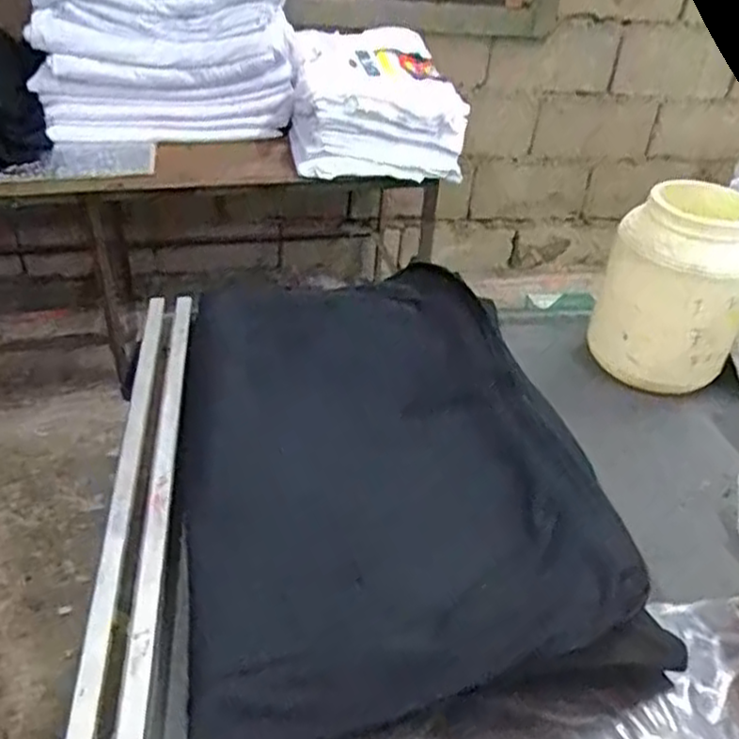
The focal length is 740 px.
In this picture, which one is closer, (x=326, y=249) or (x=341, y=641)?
(x=341, y=641)

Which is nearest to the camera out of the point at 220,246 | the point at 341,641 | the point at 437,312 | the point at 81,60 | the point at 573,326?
the point at 341,641

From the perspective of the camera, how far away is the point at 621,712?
55.9cm

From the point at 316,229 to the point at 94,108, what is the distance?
2.589 feet

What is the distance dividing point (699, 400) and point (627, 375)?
8.6 centimetres

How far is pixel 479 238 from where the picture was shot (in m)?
2.487

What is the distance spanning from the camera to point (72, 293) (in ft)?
7.832

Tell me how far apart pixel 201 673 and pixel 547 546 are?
27.8cm

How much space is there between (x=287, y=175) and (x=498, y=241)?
3.198 feet

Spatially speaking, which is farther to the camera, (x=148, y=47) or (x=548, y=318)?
(x=148, y=47)

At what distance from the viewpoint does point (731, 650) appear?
0.618m

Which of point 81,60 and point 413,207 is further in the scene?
point 413,207

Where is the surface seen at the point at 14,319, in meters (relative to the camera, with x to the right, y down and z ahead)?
(-0.984, -0.139, 2.065)

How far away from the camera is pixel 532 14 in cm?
209.8

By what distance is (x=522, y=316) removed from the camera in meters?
1.041

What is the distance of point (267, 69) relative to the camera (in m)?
1.758

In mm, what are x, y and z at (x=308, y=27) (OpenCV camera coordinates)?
(-155, -874, 1904)

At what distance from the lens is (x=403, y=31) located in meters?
2.009

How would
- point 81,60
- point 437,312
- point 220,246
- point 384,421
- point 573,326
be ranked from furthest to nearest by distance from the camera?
point 220,246 → point 81,60 → point 573,326 → point 437,312 → point 384,421

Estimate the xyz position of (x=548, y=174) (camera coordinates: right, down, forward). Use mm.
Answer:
(584, -636, 2427)

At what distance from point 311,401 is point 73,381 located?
1.455 meters

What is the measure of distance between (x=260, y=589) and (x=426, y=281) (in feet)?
1.481

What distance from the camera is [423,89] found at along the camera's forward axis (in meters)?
1.714
